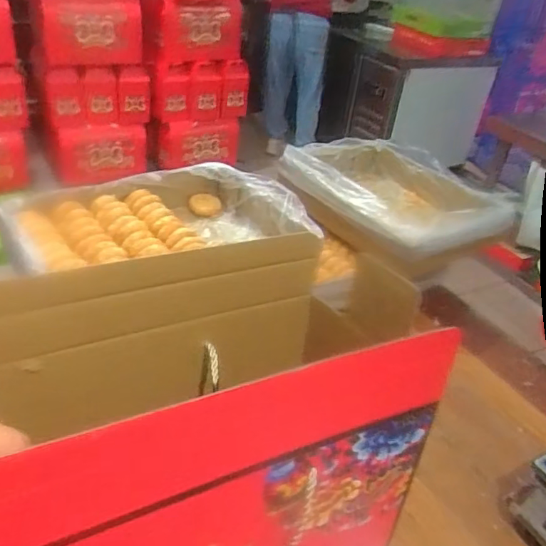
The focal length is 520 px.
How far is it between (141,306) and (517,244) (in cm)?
265.4

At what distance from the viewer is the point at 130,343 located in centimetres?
37.6

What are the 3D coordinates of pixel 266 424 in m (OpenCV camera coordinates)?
(-0.003, 0.078, 0.269)

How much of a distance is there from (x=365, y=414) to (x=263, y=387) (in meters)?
0.09

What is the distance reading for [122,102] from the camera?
2.60 m

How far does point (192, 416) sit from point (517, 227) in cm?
271.4

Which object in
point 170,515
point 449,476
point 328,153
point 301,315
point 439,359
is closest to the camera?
point 170,515

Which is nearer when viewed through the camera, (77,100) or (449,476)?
(449,476)

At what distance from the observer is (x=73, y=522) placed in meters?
0.23

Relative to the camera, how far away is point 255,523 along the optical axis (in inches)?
12.11

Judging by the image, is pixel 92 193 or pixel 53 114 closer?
pixel 92 193

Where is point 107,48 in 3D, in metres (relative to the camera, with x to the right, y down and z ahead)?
(-0.751, -1.021, 2.367)

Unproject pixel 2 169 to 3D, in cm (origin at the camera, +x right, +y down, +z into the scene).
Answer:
(-125.3, -48.0, 240.8)

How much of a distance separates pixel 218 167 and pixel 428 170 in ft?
1.98

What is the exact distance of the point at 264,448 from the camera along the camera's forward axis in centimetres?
27.8

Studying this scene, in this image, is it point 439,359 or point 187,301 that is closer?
point 439,359

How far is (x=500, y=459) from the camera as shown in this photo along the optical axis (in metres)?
0.82

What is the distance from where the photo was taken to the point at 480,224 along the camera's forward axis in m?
1.11

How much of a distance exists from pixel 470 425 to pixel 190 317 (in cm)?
65.5

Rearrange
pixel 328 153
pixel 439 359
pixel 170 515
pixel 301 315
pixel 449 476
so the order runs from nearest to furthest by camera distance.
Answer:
pixel 170 515 → pixel 439 359 → pixel 301 315 → pixel 449 476 → pixel 328 153

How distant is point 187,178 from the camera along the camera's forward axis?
106.9cm

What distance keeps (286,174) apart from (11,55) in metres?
1.77

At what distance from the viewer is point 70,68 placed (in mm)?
2439
